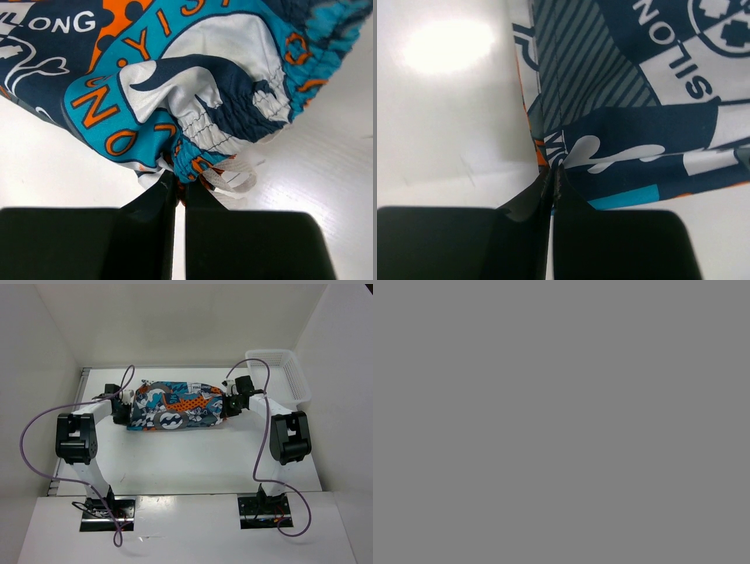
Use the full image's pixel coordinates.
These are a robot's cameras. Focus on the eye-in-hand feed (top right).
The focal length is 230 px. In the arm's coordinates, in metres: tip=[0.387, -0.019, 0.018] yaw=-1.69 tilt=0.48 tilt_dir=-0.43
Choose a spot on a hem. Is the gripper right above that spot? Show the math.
Hem: at (552, 158)
Where the gripper would land: (554, 167)
Offset right in the image ~ -0.001 m
Offset up in the image ~ 0.009 m
Image right, in the arm's axes = (cos(yaw), sin(yaw)) = (cos(-1.69), sin(-1.69)) = (-0.119, -0.993)
Image up, in the arm's axes = (-sin(yaw), cos(yaw)) = (0.993, -0.119)
Move = offset right * image right + offset up * image up = -0.001 * (-0.119, -0.993) + 0.009 * (0.993, -0.119) = (0.009, 0.000) m
Target = tip + move = (0.387, -0.019) + (0.009, 0.000) = (0.396, -0.019) m
Length of the move = sqrt(0.009**2 + 0.000**2) = 0.009 m
Lined up (within 0.02 m)? 0.009 < 0.02, so yes
